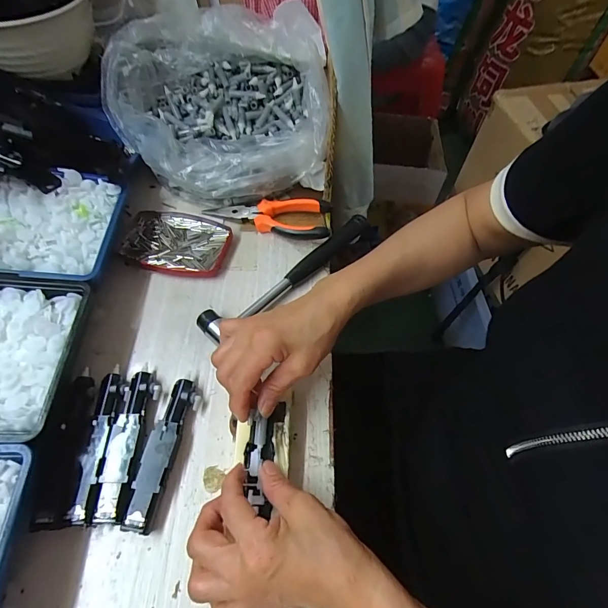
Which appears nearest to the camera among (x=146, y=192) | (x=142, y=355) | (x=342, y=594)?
(x=342, y=594)

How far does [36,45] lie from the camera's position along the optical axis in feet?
1.30

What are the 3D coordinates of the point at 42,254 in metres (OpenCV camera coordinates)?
(-0.263, -0.050, 0.369)

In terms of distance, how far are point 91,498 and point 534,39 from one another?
5.296 ft

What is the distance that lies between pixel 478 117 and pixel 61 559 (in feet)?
5.49

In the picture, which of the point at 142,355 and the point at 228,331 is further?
the point at 142,355

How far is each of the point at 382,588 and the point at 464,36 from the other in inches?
66.16

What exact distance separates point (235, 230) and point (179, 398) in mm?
218

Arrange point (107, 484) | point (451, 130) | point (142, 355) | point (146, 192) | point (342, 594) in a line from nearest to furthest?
point (342, 594) < point (107, 484) < point (142, 355) < point (146, 192) < point (451, 130)

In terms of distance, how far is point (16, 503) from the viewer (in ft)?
0.82

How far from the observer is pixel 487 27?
1306 mm

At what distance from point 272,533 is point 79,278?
0.28 metres

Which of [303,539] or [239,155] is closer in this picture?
[303,539]

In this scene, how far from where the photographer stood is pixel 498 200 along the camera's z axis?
0.30 metres

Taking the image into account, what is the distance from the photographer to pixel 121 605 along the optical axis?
26.3 cm

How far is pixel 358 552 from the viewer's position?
8.82 inches

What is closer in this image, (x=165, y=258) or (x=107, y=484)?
(x=107, y=484)

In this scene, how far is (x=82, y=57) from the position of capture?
0.46 m

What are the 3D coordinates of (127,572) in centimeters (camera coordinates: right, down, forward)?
(-13.2, 20.0, 27.4)

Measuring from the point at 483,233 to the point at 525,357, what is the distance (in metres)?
0.13

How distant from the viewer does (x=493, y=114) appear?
30.20 inches

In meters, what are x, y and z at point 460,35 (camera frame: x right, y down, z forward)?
(0.571, -0.980, 1.336)

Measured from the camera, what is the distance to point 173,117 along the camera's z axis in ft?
1.61
